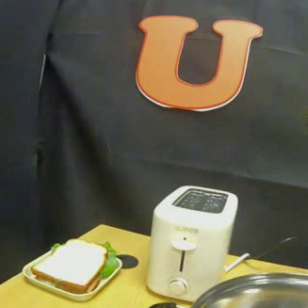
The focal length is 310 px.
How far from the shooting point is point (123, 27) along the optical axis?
2.599 feet

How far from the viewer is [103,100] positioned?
810 mm

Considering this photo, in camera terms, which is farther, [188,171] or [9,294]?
[188,171]

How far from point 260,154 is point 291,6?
0.49 meters

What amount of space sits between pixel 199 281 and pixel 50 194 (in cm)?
57.8

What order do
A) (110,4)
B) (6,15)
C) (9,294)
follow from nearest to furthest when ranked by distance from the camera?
(9,294), (6,15), (110,4)

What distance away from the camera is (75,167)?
84.4 cm

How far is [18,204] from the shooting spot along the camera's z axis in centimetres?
77.3

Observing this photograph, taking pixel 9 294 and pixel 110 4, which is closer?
pixel 9 294

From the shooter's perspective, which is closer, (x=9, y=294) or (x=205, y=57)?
(x=9, y=294)

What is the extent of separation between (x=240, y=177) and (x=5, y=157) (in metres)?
0.62

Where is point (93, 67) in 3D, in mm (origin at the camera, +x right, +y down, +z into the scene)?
(-175, -280, 809)

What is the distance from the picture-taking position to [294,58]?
0.69 m

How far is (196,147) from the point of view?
76.4 cm

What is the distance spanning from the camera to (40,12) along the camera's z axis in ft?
2.44

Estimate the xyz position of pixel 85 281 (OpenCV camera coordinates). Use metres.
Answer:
(-0.115, 0.218, 0.424)

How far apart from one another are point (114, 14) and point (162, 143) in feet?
1.51

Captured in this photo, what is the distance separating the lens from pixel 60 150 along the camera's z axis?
2.754ft

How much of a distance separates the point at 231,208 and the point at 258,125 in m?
0.32

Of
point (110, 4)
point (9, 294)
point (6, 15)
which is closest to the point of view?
point (9, 294)

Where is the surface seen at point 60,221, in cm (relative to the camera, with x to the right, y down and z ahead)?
(-29.2, 22.0, 86.4)

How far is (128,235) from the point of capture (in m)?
0.73

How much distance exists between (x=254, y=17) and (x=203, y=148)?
1.439 ft
